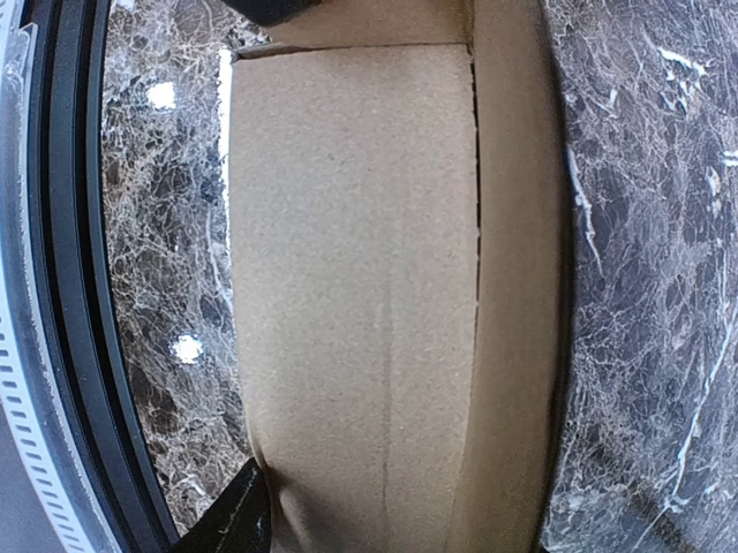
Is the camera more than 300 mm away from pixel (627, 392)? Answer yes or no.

No

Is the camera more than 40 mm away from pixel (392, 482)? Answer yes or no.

Yes

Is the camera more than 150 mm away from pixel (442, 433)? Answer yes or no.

No

